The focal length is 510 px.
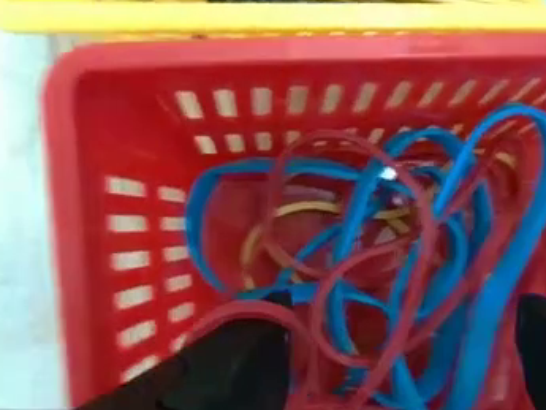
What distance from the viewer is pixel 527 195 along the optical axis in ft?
0.453

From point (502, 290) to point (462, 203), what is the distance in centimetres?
2.4

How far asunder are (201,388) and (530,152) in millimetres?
116

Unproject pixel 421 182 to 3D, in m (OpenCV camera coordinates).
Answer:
(0.039, -0.006, 0.129)

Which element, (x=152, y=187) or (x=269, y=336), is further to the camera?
(x=152, y=187)

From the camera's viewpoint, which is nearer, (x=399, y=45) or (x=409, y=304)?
(x=399, y=45)

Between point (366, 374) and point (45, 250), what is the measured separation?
89 mm

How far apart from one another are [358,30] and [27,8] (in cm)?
5.3

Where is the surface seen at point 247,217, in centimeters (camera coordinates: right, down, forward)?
(-0.6, 0.3, 13.8)

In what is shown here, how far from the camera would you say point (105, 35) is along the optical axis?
0.091 m

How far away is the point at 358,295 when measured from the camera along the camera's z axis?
0.124 meters

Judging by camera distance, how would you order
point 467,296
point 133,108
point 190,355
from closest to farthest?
point 190,355 < point 133,108 < point 467,296

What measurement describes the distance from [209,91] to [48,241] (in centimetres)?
7.2

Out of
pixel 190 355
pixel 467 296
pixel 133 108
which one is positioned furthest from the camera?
pixel 467 296

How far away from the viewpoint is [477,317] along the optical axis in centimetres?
11.7

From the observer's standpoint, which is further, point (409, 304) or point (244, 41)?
point (409, 304)

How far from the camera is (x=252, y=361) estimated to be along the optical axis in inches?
3.05

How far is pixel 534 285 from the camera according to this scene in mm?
139

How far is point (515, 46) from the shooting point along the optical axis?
88mm

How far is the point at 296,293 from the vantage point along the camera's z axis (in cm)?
12.6

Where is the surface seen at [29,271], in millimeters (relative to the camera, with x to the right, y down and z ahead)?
(-62, 17, 144)

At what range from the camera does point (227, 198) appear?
0.454ft
